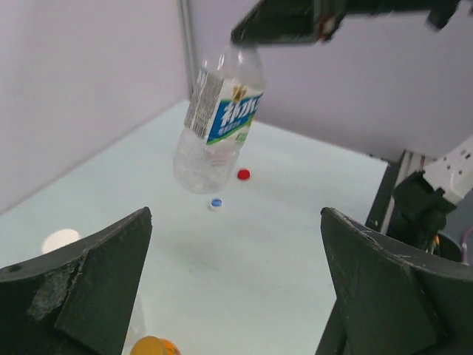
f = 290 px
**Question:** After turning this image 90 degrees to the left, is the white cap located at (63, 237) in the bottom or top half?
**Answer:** Bottom

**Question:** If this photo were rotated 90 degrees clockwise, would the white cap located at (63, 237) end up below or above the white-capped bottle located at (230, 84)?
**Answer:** Above

